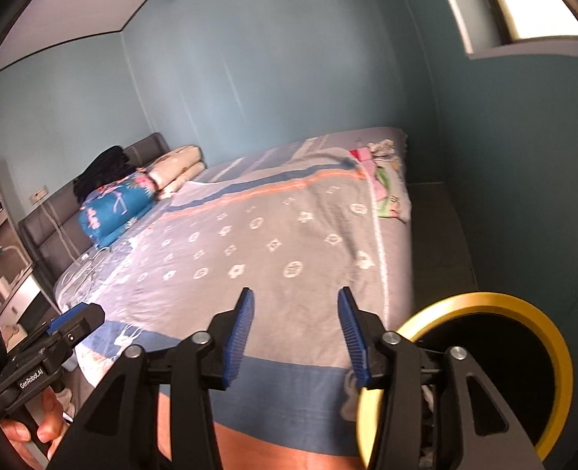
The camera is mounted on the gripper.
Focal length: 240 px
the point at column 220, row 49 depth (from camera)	56.0 inches
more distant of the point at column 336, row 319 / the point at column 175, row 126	The point at column 175, row 126
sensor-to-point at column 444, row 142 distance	46.9 inches
